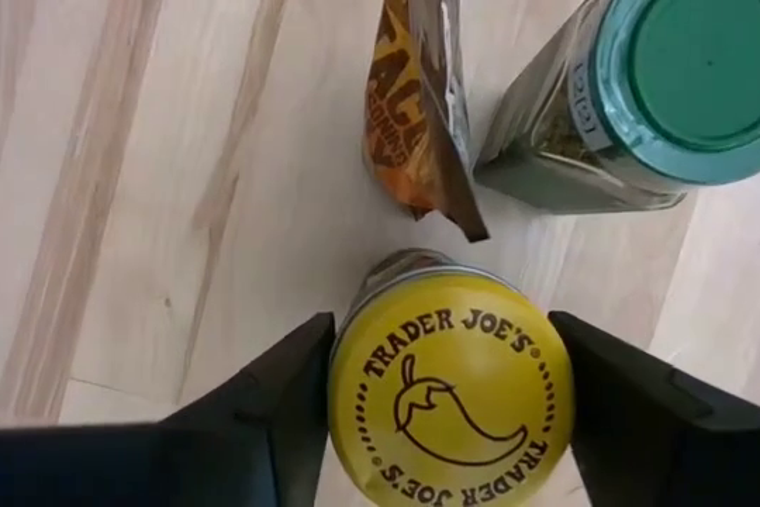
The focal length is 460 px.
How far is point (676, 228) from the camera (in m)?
0.19
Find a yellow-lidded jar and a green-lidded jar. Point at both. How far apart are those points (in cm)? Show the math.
Yellow-lidded jar: at (449, 390), depth: about 8.2 cm
Green-lidded jar: at (665, 97), depth: about 8.4 cm
Offset across the image: about 6.6 cm
Depth offset = 8.4 - 8.2 = 0.2 cm
Total distance = sqrt(offset across the image^2 + depth offset^2) = sqrt(6.6^2 + 0.2^2) = 6.6 cm
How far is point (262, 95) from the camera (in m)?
0.18
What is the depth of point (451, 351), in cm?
8.2
